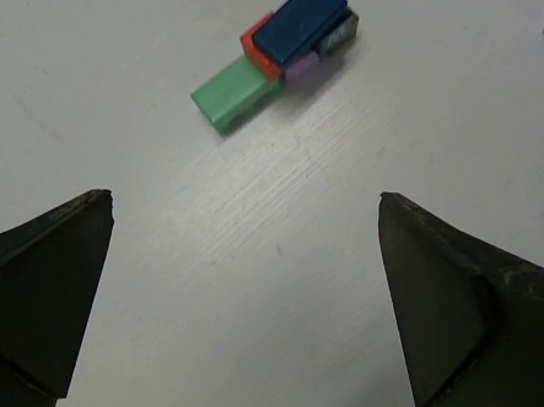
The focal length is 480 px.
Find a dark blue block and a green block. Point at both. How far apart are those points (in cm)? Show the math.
Dark blue block: pixel (313, 9), depth ≈ 30.6 cm
Green block: pixel (237, 91), depth ≈ 34.8 cm
Gap in the image plane ≈ 6.9 cm
Depth gap = 34.8 − 30.6 = 4.2 cm
Distance = √(gap in the image plane² + depth gap²) = √(6.9² + 4.2²) = 8.1 cm
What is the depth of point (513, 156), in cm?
34.6
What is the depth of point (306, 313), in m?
0.337
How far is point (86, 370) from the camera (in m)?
0.344
